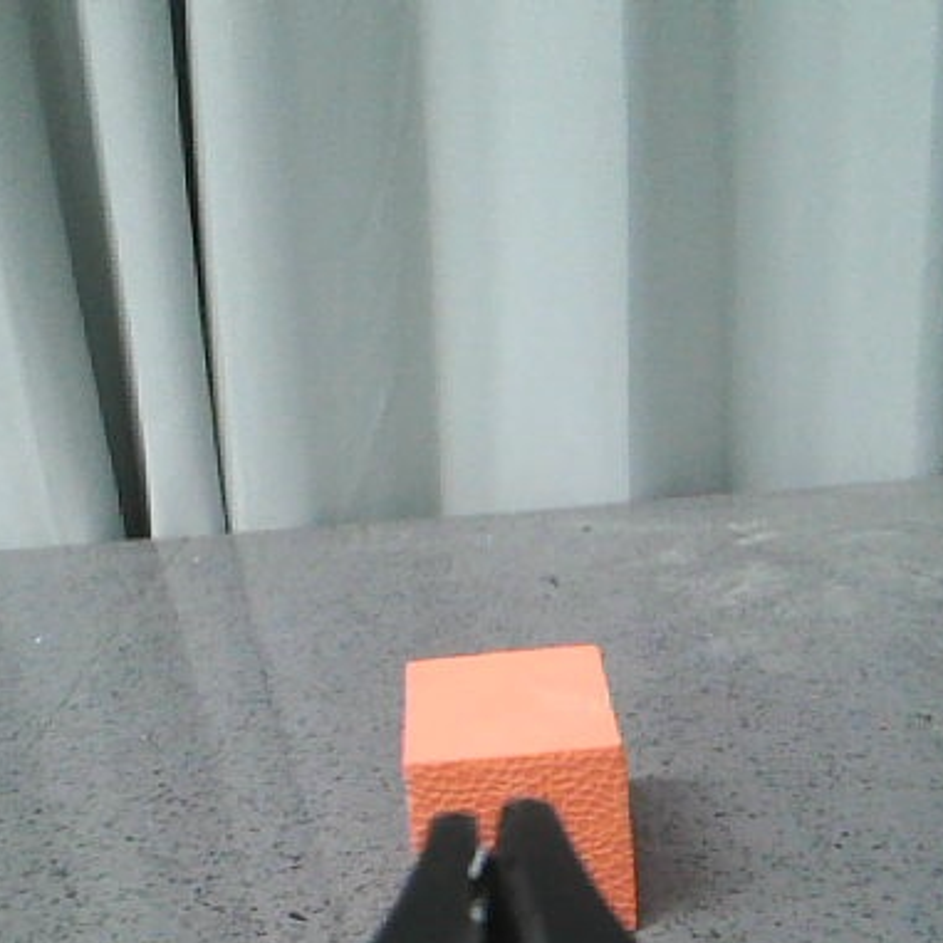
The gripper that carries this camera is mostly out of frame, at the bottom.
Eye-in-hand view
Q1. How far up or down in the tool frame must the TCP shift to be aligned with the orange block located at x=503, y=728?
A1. 8.6 centimetres down.

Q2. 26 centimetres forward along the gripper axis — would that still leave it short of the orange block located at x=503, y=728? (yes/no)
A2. No.

